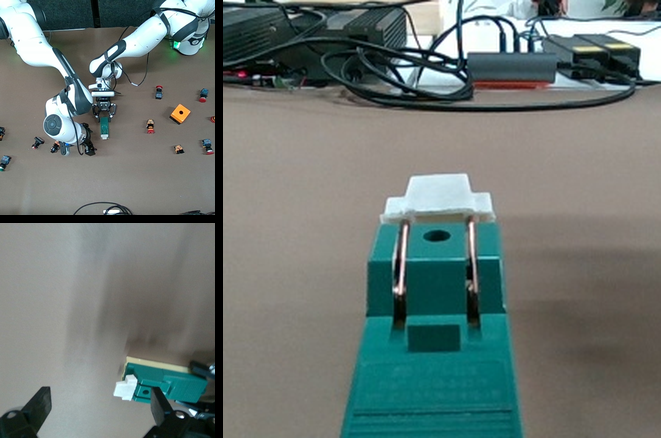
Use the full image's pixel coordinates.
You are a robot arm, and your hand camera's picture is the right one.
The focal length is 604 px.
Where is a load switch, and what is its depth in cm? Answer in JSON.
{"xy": [432, 421], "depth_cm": 14.5}
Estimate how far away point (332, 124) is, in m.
0.484
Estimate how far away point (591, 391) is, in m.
0.199
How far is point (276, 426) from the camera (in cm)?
18.5
